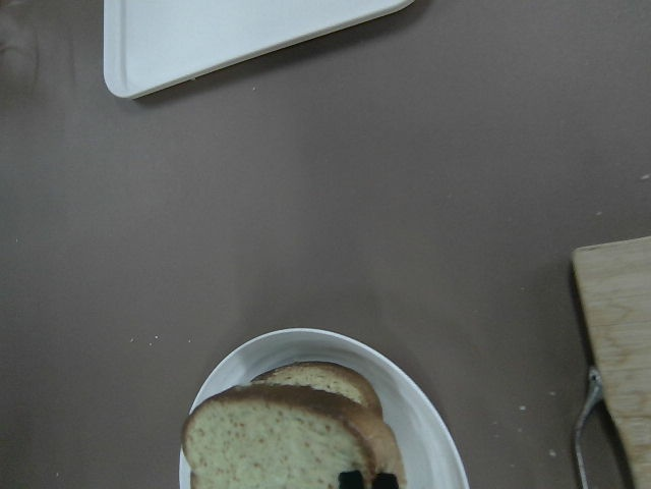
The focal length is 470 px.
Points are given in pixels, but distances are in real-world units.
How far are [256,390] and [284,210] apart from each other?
0.175 metres

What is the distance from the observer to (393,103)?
31.4cm

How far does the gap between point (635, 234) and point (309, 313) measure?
0.653 feet

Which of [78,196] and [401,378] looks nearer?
[401,378]

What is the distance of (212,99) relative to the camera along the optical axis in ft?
1.261

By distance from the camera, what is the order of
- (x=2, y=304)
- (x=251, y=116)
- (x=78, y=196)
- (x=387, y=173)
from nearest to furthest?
(x=387, y=173) → (x=251, y=116) → (x=78, y=196) → (x=2, y=304)

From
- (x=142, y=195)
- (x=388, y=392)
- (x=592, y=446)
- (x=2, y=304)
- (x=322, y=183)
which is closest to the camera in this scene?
(x=592, y=446)

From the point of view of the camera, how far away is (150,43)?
1.383 ft

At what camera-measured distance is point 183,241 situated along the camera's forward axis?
0.384 metres

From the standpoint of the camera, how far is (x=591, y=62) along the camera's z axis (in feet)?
0.866

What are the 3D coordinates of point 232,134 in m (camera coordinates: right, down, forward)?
(-0.074, -0.085, 0.371)

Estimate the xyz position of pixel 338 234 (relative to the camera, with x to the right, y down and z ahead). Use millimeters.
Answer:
(8, -6, 323)

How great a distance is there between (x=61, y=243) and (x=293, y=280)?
26.0 centimetres

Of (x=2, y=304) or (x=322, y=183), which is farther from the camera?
(x=2, y=304)

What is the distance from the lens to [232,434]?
19.4 cm

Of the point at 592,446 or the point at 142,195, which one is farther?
the point at 142,195

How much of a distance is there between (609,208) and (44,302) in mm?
479

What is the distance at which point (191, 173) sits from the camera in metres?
0.387

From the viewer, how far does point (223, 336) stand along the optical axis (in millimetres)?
358

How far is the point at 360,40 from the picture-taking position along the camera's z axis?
32.9 cm

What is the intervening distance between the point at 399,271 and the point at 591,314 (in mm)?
110

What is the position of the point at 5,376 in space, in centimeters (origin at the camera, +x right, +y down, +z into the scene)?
(-32.4, 13.4, 47.2)
